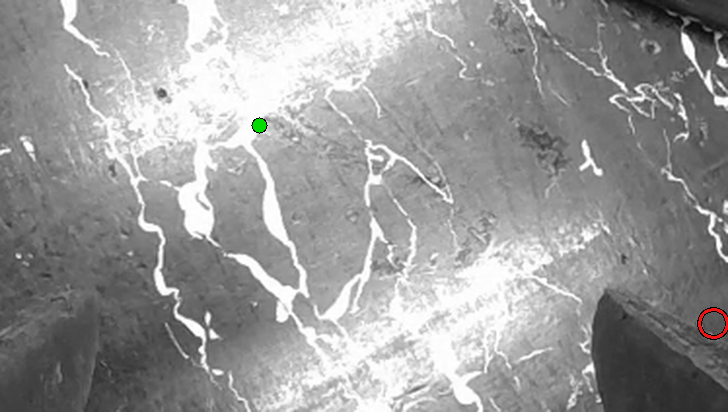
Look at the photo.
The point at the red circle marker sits 0.36 m from the camera.
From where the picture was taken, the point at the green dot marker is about 0.32 m away.
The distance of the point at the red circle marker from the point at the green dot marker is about 0.21 m.
